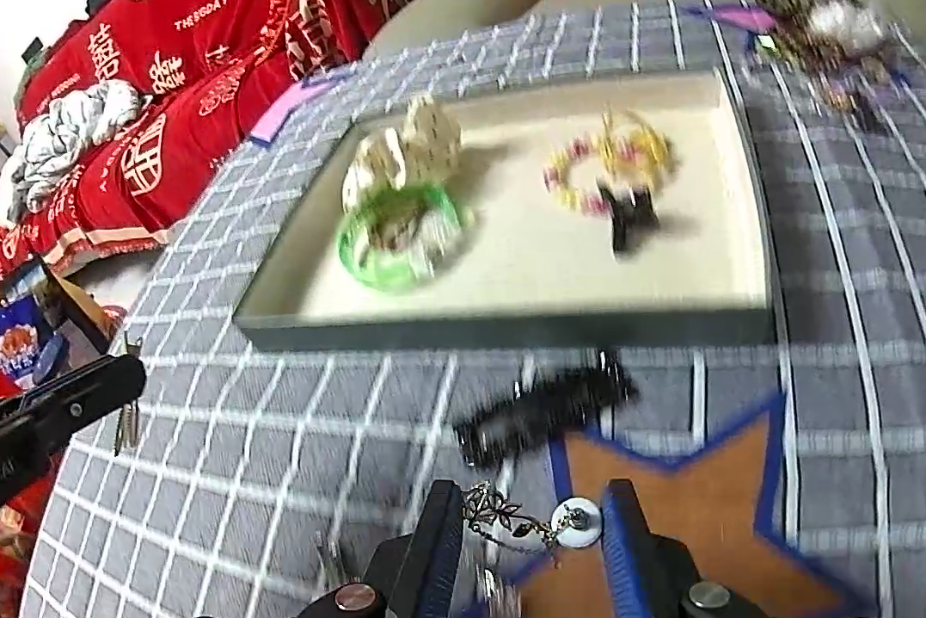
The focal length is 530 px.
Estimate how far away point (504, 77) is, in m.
0.427
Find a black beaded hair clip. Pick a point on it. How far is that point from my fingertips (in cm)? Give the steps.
Where the fingertips would meet: pixel (532, 511), depth ≈ 12.9 cm
Black beaded hair clip: pixel (568, 400), depth ≈ 22.9 cm
Forward = object depth − fingertip depth = 22.9 − 12.9 = 10.0 cm
Right of the fingertips ≈ 1.6 cm
Down from the fingertips ≈ -2.1 cm
Distance = √(forward² + right² + down²) = √(10.0² + 1.6² + (-2.1)²) = 10.3 cm
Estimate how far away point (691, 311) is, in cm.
20.7
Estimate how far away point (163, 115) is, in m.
1.174
